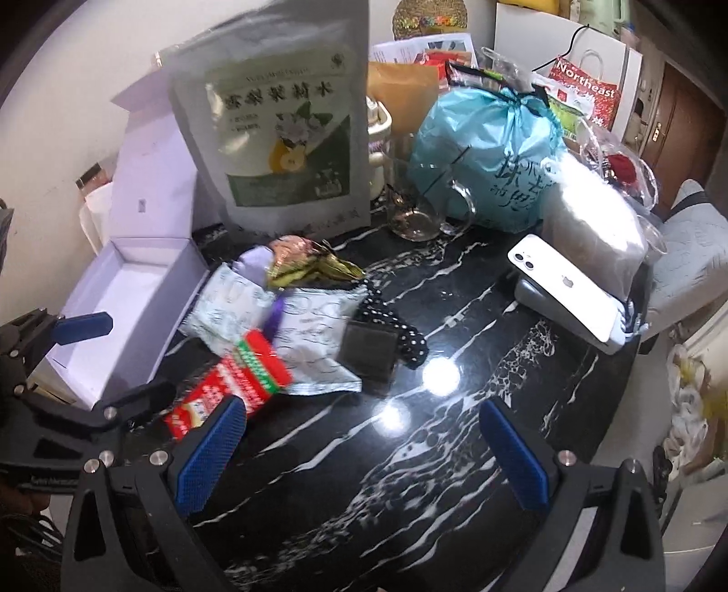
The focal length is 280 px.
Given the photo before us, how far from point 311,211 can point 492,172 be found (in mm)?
201

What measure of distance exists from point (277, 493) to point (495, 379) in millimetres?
210

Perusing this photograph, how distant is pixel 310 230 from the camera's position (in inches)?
12.24

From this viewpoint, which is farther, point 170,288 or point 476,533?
point 170,288

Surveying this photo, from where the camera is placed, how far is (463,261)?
11.96 inches

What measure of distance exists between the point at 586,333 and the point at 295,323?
11.45 inches

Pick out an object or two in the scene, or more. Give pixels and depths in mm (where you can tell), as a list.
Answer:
- white box (132, 296): 301 mm
- white padded pack (592, 228): 219 mm
- blue tied bag (487, 160): 238 mm
- white phone (564, 287): 234 mm
- small dark square (369, 351): 240 mm
- glass mug (419, 214)

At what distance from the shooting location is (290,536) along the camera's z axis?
163 mm

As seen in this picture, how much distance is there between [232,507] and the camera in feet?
0.574

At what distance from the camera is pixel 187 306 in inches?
11.33

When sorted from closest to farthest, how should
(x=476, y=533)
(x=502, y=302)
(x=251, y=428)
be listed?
(x=476, y=533) → (x=251, y=428) → (x=502, y=302)

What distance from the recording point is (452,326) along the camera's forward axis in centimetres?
25.9

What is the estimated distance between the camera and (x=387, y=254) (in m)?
0.314

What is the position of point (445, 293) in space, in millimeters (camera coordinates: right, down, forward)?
(87, -21, 280)

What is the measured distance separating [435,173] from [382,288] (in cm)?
13.0

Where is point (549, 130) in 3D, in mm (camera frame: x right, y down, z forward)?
(216, -210, 213)

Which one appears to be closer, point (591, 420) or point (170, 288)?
point (591, 420)

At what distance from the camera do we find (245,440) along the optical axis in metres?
0.208
